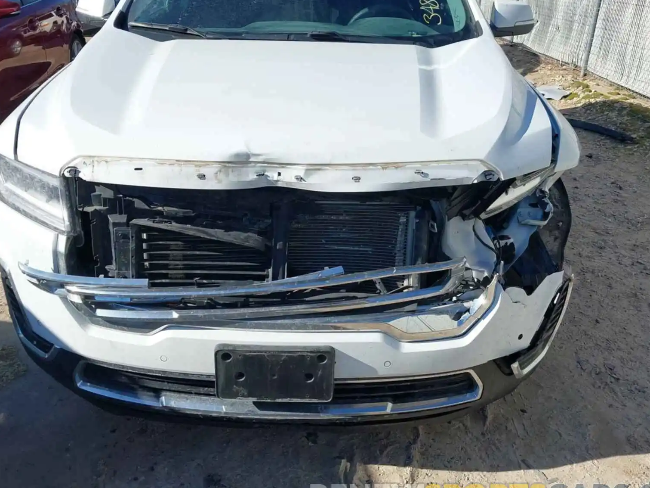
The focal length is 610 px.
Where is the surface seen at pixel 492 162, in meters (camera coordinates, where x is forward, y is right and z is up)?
(1.92, 0.53, 0.26)

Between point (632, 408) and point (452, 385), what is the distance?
113cm

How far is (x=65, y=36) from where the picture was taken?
6.80 m

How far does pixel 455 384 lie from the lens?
6.58 feet

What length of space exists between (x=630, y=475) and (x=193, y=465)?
5.33 feet

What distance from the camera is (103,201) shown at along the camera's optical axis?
1968 millimetres

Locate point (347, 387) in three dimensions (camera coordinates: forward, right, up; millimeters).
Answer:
(1924, 69, -445)

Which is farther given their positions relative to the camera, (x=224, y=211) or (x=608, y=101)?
(x=608, y=101)

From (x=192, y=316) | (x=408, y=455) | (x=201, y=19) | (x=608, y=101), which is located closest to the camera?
(x=192, y=316)

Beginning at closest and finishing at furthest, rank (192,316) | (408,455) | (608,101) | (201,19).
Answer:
1. (192,316)
2. (408,455)
3. (201,19)
4. (608,101)

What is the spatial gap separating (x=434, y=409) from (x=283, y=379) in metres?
0.51

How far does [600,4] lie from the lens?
8.00 m

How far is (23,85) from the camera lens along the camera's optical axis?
587 centimetres

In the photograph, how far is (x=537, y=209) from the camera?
228 centimetres

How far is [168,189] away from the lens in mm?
1966

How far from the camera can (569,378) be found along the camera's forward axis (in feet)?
9.22

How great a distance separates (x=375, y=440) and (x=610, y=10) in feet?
24.3

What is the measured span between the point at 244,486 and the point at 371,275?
0.96 m

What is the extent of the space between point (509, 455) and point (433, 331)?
85 cm

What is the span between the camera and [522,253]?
221 cm

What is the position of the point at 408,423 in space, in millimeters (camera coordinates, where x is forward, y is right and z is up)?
(2010, 270, -577)

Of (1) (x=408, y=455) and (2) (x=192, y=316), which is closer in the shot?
(2) (x=192, y=316)

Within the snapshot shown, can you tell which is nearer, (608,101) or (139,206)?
(139,206)
